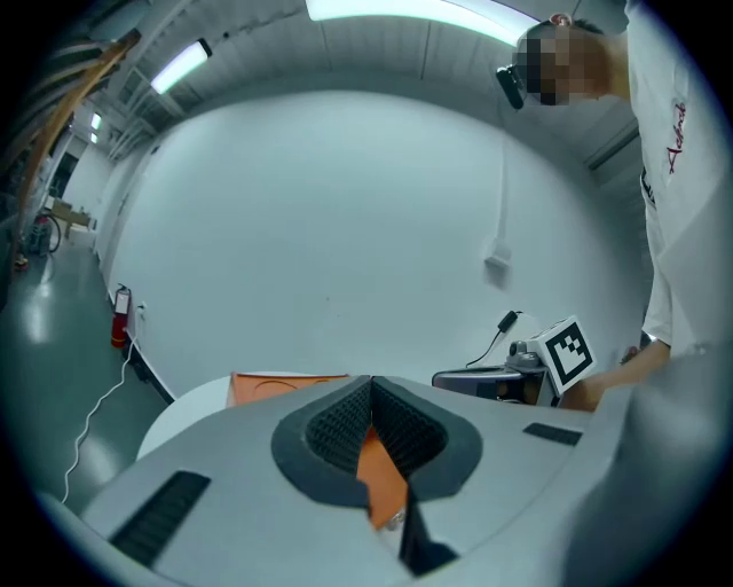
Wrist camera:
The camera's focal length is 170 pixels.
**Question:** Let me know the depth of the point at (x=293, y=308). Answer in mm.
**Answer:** It's 578mm away.

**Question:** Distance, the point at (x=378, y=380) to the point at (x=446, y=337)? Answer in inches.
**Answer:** Best guess: 20.6in.

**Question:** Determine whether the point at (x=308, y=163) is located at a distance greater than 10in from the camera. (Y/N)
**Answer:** Y.

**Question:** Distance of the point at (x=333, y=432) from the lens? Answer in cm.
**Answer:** 6.3cm.

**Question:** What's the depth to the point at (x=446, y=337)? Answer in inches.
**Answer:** About 21.6in from the camera.

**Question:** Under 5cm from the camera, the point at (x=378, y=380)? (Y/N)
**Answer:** N.

